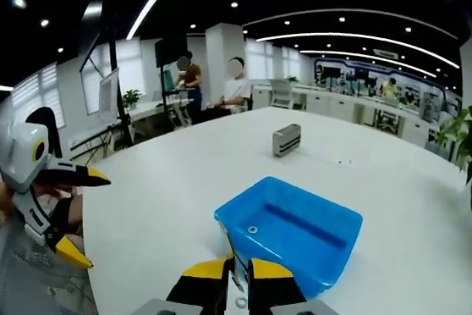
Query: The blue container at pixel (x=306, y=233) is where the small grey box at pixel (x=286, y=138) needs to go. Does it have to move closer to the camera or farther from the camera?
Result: closer
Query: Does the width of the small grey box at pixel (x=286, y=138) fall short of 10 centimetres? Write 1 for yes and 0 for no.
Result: 1
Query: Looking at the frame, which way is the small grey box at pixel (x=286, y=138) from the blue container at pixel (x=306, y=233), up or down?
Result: up
